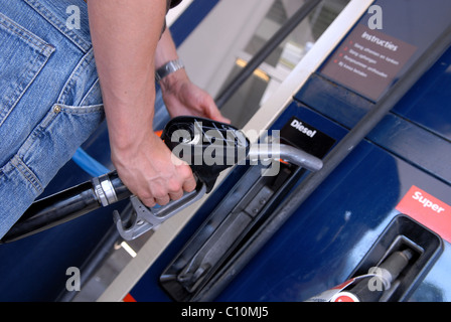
**What distance is the wristwatch seen at (168, 68) from the camera at?**
103.2 cm

**How far does the metal bracket seen at (153, 213) sit from the instruction sign seen at (367, 61)?**
50.1 cm

**I need to know which of the metal bracket seen at (153, 213) and the instruction sign seen at (367, 61) is farther from the camera.**
The instruction sign

